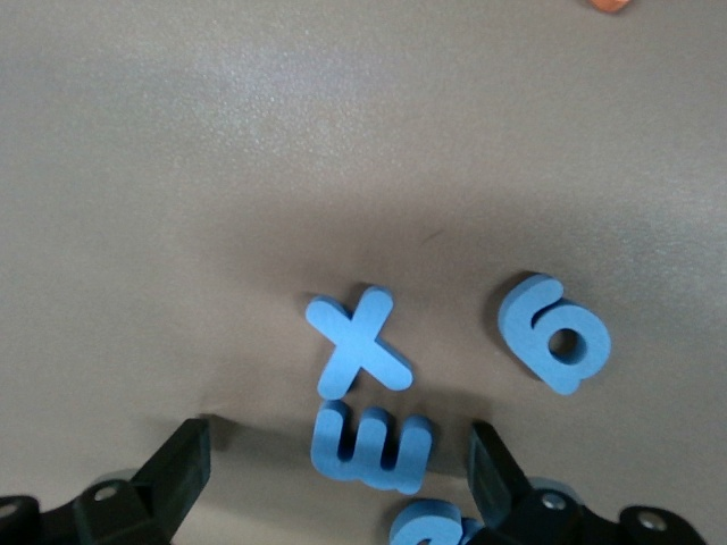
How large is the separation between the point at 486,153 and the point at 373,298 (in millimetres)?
52

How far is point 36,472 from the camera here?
6.14 inches

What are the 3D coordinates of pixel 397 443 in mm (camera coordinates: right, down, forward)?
(10, 55, 144)

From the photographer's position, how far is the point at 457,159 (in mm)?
124

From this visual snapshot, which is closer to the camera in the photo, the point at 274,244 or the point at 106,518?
the point at 106,518

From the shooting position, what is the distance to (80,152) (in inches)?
5.16

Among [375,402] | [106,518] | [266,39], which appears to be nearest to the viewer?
[106,518]

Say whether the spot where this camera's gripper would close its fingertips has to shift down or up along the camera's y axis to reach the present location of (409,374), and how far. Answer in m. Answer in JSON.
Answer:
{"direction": "up", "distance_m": 0.033}

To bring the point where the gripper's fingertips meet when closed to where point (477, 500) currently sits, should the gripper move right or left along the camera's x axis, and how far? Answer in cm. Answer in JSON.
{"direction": "right", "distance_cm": 4.5}

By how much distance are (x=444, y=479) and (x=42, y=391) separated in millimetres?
140

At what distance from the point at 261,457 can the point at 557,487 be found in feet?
0.325

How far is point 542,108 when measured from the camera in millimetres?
120

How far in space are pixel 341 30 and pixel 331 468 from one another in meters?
0.130

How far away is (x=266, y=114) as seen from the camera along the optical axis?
0.411 feet

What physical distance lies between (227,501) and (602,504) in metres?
0.127

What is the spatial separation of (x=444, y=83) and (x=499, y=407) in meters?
0.099

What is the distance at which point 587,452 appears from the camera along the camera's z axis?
0.141 meters

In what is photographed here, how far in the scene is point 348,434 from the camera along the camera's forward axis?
0.476ft

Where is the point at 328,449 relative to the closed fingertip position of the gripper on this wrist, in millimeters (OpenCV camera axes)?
(-2, -8, -25)

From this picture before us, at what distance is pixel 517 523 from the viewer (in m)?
0.094

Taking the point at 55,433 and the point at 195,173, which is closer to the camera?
the point at 195,173

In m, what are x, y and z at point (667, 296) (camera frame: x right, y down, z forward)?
(0.089, 0.006, 0.129)

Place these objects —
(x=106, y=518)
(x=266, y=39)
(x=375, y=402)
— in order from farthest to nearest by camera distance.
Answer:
(x=375, y=402) > (x=266, y=39) > (x=106, y=518)

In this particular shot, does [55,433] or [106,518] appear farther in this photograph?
[55,433]

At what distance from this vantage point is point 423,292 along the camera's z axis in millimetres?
133

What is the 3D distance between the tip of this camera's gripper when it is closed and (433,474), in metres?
0.037

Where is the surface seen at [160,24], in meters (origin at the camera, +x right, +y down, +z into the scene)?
(-0.058, -0.071, 0.122)
